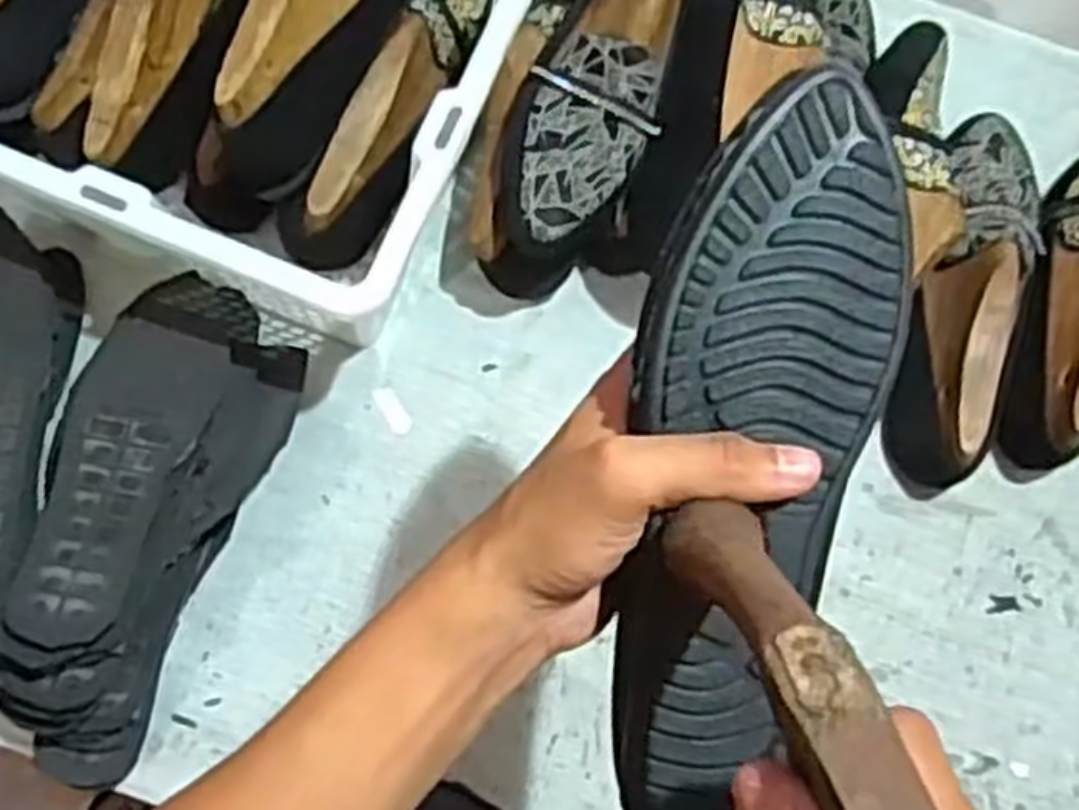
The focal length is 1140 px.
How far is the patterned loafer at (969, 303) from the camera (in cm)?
70.7
